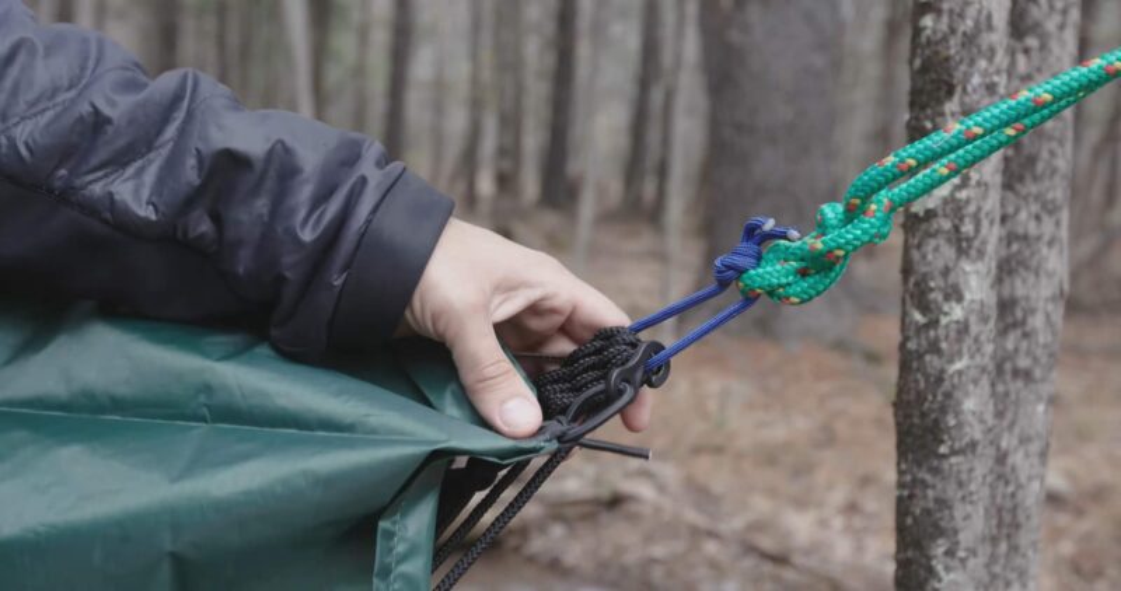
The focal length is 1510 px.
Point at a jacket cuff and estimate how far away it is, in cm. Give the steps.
Pixel: (388, 263)
Edges: (348, 349), (428, 184)
Span in pixels = √((428 − 348)² + (349 − 184)²) = 183 px
Real span ≈ 8.9 cm
Depth = focal length × real span ÷ span in pixels = 1510 × 8.9 ÷ 183 = 73.4 cm
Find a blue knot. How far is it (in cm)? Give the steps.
Pixel: (748, 249)
Edges: (716, 277), (778, 226)
Span in pixels = √((778 − 716)² + (277 − 226)²) = 80 px
Real span ≈ 4.3 cm
Depth = focal length × real span ÷ span in pixels = 1510 × 4.3 ÷ 80 = 81.2 cm
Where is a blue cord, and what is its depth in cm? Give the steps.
Pixel: (723, 280)
Edges: (646, 370), (775, 226)
Span in pixels = √((775 − 646)² + (370 − 226)²) = 193 px
Real span ≈ 10.3 cm
Depth = focal length × real span ÷ span in pixels = 1510 × 10.3 ÷ 193 = 80.6 cm
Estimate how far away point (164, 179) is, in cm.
72.2
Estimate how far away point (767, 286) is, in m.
0.798
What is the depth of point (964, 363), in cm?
89.9
